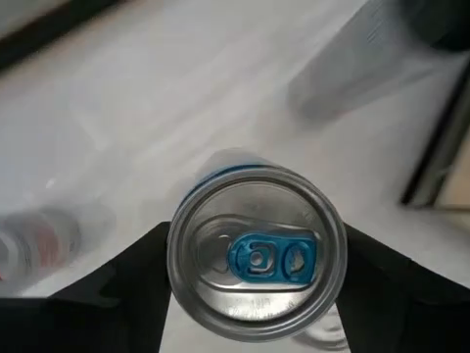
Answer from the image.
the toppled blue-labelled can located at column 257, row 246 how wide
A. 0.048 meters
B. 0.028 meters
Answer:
A. 0.048 meters
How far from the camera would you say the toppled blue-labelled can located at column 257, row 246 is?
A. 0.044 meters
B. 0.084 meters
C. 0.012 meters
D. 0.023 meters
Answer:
B. 0.084 meters
